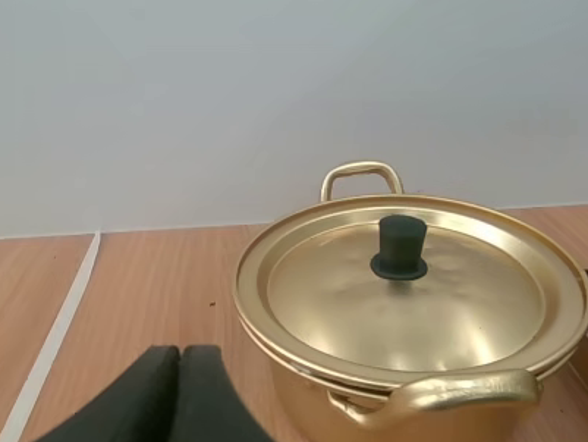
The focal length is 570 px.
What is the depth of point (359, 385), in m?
0.226
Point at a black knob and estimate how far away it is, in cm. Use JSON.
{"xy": [401, 250], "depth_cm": 27.5}
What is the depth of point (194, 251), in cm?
47.4
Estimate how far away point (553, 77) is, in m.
0.444
